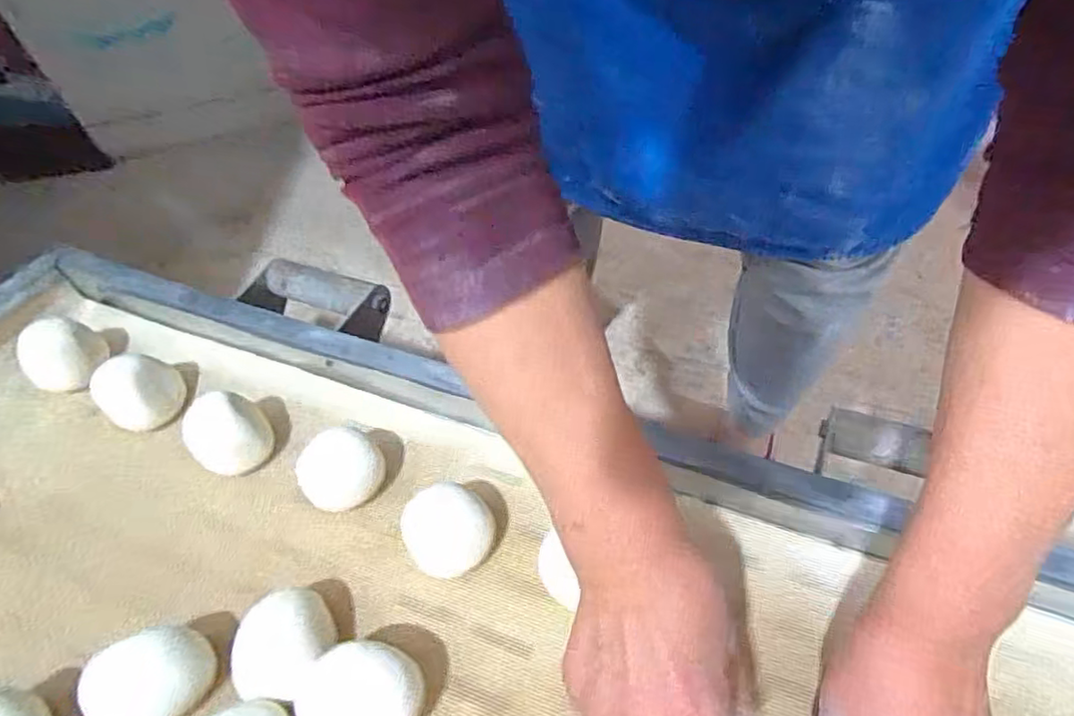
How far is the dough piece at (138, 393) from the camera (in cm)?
45.1
